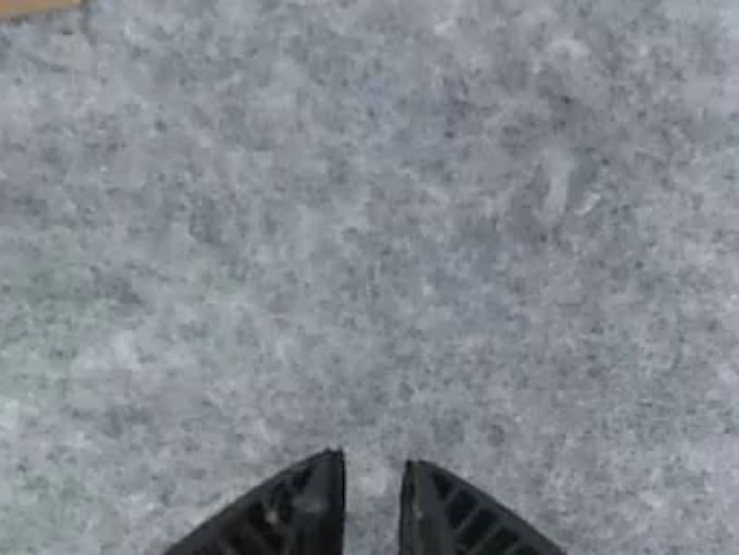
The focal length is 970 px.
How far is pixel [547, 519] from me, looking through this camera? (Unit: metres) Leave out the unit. 0.197
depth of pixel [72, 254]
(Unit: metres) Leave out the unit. 0.200
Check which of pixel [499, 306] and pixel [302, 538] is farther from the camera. pixel [499, 306]
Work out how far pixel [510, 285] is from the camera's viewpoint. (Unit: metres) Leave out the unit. 0.204
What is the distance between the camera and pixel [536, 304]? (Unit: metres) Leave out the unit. 0.203
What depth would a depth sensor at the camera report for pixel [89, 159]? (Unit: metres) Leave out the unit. 0.202
